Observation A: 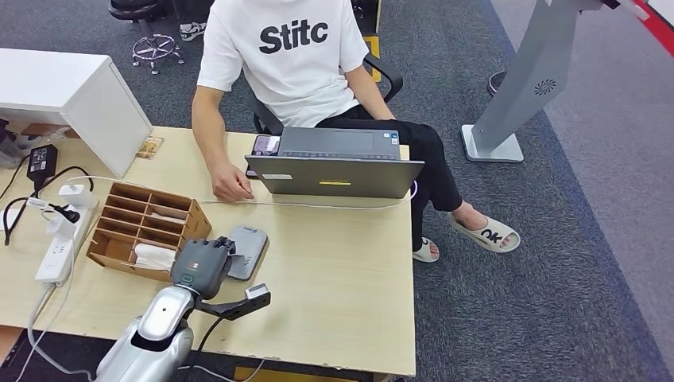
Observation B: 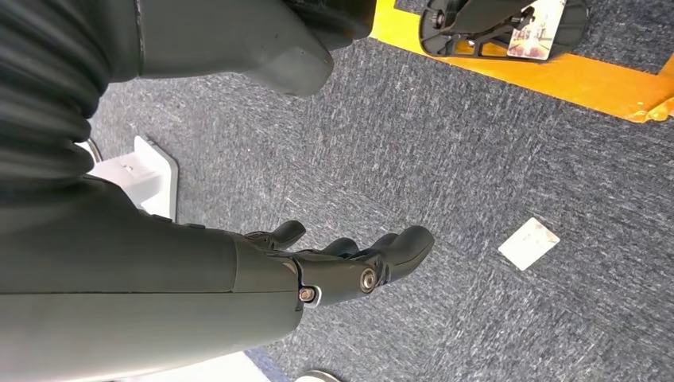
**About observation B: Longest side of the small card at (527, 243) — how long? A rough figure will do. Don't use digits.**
eight centimetres

